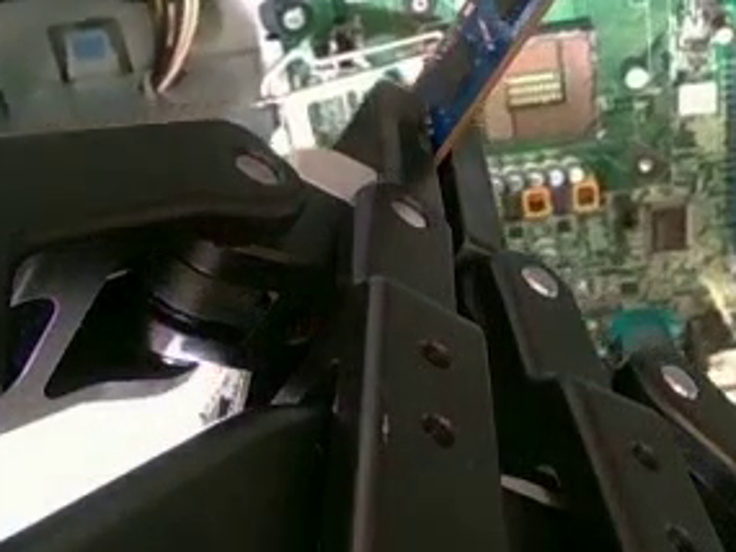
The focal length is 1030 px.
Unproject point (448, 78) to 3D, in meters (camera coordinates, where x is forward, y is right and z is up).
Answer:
(0.153, 0.012, 0.030)

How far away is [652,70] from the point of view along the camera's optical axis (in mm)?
357

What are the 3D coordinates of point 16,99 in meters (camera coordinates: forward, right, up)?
(0.369, -0.129, 0.065)

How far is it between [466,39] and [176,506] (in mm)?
99

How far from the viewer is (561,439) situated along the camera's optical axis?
0.095 meters

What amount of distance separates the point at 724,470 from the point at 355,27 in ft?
0.871

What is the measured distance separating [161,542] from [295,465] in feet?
0.048

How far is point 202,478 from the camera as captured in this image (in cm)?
7.6

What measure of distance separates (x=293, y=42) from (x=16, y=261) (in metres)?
0.279

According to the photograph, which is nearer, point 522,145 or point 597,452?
point 597,452

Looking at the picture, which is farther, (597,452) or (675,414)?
(675,414)

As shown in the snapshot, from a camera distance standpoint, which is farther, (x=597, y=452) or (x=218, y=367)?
(x=218, y=367)

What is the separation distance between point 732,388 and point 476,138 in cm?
28.5

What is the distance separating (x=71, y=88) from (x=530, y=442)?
307 mm

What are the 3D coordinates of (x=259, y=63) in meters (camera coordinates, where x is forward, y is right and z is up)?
(0.357, -0.038, 0.076)

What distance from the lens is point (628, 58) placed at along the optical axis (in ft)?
1.162

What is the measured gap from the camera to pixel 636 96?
0.362 m

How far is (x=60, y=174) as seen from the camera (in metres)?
0.093

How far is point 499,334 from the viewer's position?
114 millimetres

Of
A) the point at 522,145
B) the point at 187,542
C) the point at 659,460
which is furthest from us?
the point at 522,145

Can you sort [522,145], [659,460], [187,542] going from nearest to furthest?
[187,542] → [659,460] → [522,145]

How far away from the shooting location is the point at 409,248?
0.114 m

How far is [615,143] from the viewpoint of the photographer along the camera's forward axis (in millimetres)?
373
